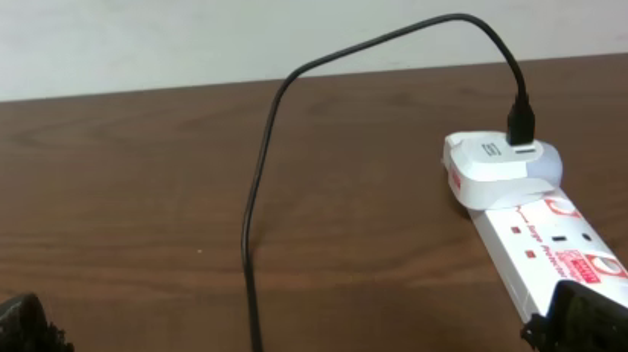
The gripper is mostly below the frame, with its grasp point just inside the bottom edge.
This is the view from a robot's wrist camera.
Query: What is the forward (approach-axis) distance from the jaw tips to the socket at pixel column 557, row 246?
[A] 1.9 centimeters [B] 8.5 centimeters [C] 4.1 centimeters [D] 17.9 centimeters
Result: D
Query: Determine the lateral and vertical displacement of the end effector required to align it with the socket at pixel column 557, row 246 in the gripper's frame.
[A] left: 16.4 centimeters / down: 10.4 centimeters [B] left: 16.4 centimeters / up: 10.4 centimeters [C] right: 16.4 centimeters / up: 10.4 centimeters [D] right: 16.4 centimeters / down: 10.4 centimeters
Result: D
